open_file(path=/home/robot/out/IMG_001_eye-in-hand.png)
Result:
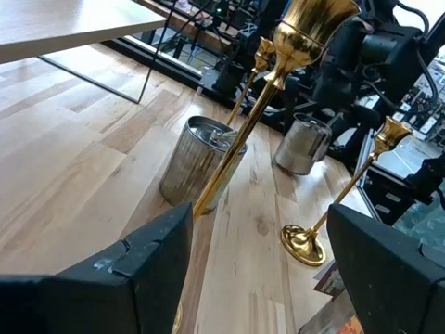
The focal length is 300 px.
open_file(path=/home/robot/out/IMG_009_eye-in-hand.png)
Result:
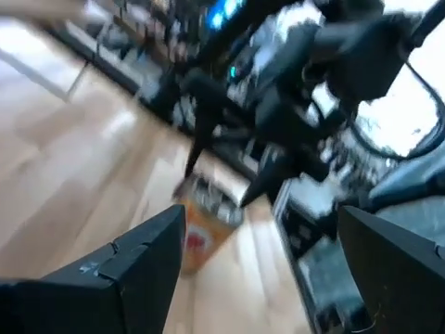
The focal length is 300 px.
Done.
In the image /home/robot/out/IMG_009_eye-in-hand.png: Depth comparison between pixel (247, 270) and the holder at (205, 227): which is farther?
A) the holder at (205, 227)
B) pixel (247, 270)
B
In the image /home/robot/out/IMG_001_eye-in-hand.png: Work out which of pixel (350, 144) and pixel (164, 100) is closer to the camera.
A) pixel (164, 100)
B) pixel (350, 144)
A
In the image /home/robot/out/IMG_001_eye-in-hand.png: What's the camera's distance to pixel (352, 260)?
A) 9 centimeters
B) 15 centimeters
A
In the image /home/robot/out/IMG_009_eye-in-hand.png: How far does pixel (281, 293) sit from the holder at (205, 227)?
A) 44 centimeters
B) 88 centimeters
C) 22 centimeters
C
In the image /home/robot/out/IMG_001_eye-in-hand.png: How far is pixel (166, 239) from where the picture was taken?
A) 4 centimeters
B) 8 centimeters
B
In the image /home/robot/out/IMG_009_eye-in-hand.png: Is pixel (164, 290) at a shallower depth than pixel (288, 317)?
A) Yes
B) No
A
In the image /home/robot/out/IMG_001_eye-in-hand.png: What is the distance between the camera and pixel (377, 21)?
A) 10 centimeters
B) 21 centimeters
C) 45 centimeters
C
